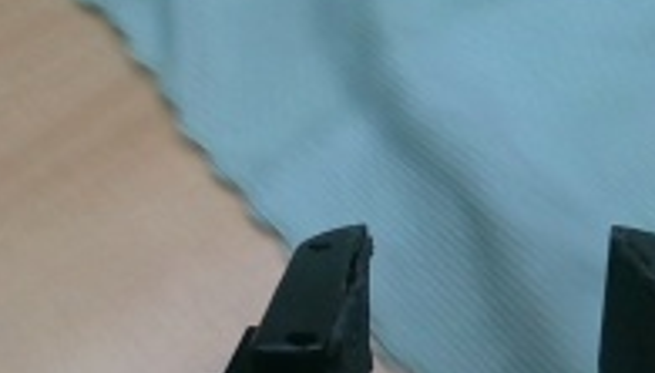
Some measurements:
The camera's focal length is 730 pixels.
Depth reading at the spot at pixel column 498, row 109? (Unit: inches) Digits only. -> 6.5
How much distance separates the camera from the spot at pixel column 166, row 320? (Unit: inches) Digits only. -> 5.8
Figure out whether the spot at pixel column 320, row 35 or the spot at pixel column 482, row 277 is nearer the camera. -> spot at pixel column 482, row 277
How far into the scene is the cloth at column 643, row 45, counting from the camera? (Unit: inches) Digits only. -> 6.6
